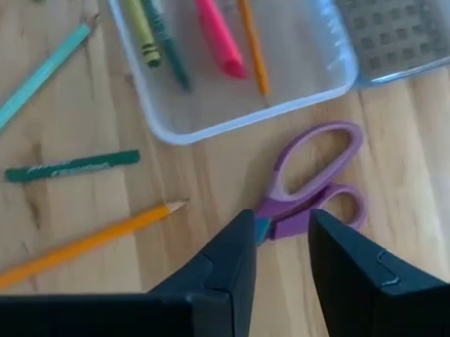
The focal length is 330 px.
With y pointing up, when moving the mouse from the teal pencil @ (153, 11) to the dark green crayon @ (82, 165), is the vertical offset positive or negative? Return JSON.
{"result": "negative"}
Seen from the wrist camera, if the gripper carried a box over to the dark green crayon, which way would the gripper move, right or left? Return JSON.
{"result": "left"}
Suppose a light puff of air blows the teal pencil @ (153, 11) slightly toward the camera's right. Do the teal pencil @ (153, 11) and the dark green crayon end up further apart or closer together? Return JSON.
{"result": "further apart"}
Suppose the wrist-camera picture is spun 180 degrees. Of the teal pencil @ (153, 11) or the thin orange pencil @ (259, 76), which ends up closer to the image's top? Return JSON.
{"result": "the thin orange pencil"}
